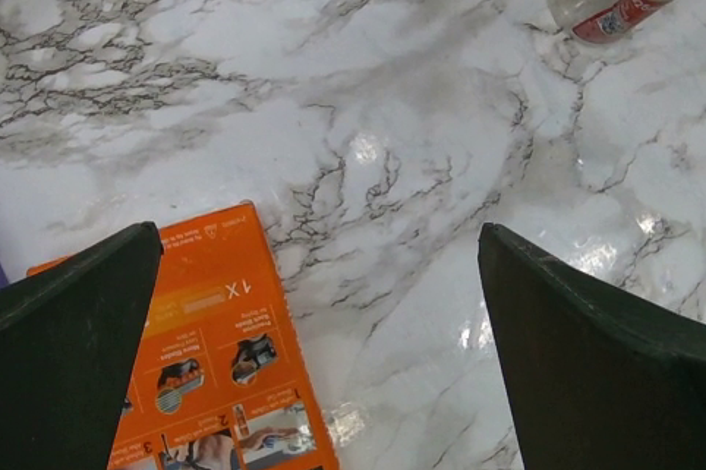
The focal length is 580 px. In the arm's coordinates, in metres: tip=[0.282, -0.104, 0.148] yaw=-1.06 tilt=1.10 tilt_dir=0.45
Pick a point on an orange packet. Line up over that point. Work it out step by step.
Orange packet: pixel (220, 393)
Where the gripper would land: (295, 265)
Gap right in the picture ≈ -0.031 m
Gap up in the picture ≈ -0.054 m
Picture right, in the arm's axes = (cos(yaw), sin(yaw)) = (cos(-1.06), sin(-1.06)) = (0.489, -0.872)
Picture up, in the arm's axes = (-sin(yaw), cos(yaw)) = (0.872, 0.489)
Move = gap right × picture right + gap up × picture up = -0.031 × (0.489, -0.872) + (-0.054) × (0.872, 0.489) = (-0.062, 0.001) m
Target = tip + move = (0.282, -0.104) + (-0.062, 0.001) = (0.220, -0.103) m
Length of the move = √((-0.062)² + 0.001²) = 0.062 m
Lined up already (within 0.02 m)? 0.062 ≥ 0.02, so no
